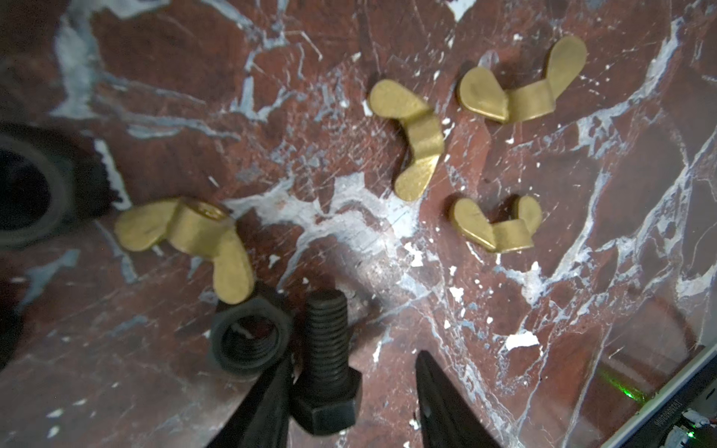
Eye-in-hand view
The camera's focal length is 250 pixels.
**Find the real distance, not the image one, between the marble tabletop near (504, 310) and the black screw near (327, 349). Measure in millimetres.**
102 mm.

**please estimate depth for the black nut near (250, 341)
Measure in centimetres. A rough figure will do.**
8 cm.

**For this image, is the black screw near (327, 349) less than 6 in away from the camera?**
Yes.

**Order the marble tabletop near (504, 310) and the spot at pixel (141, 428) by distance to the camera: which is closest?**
The spot at pixel (141, 428).

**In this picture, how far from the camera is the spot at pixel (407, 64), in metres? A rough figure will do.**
0.09 m.

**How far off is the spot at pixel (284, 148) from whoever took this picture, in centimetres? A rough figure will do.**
8 cm.

